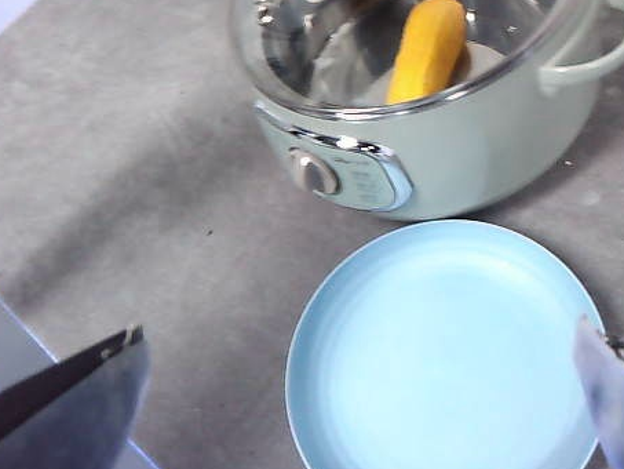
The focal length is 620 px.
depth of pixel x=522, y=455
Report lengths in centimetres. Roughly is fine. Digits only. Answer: 35
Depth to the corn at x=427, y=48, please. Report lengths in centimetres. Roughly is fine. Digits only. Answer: 42
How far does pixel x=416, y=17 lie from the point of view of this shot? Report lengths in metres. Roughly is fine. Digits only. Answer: 0.43
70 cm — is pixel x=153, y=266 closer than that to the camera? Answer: Yes
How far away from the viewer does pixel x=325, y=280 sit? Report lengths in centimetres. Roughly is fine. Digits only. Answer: 43
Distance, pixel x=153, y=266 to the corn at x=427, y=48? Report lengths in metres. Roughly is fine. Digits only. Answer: 0.28
